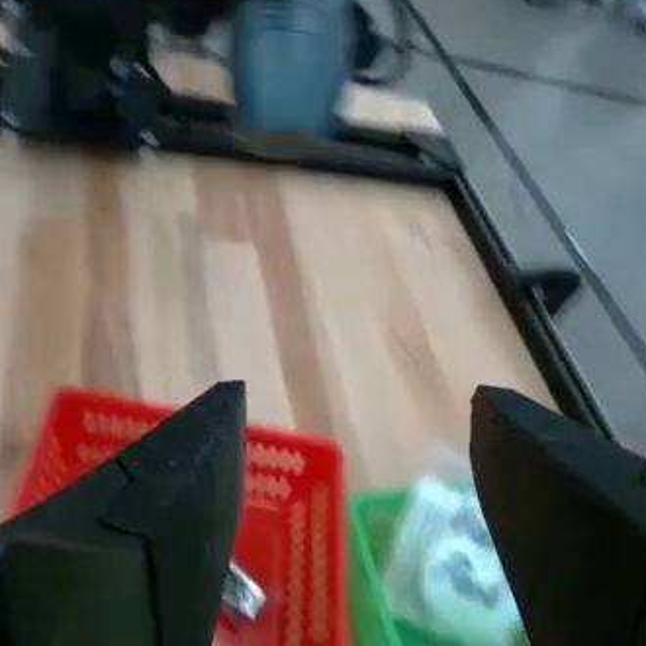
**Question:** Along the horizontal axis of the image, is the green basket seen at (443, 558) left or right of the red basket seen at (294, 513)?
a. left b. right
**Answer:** b.

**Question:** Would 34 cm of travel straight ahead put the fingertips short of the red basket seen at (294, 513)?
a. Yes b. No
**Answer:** b.

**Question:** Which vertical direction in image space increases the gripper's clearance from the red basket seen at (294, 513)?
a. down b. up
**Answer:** b.

